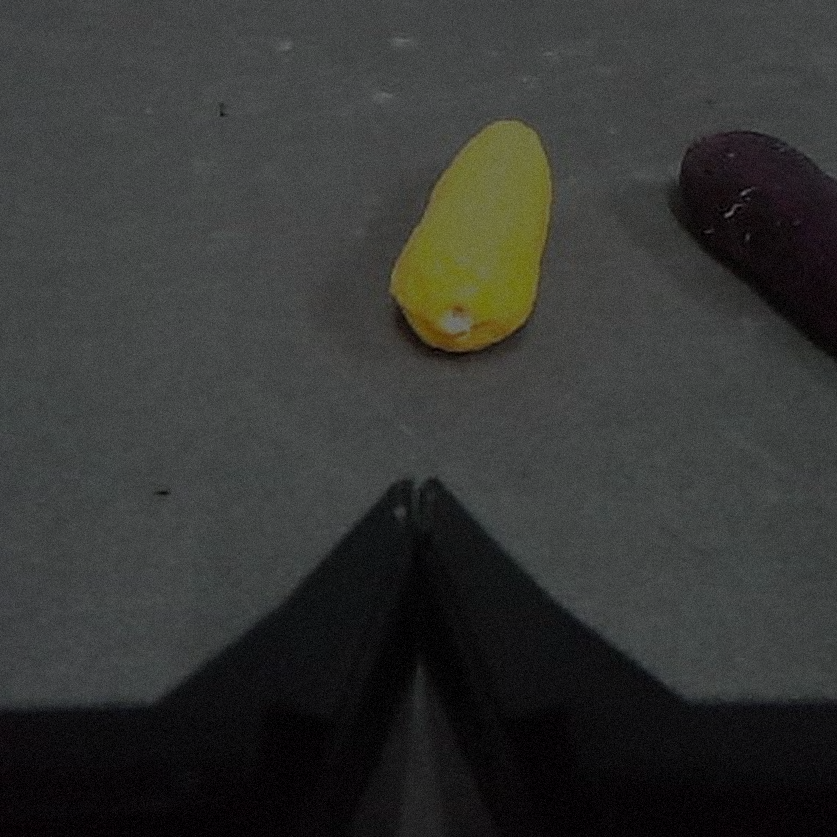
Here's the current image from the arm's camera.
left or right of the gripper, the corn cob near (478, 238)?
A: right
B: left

A

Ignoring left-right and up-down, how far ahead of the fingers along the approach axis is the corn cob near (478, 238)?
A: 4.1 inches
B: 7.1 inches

B

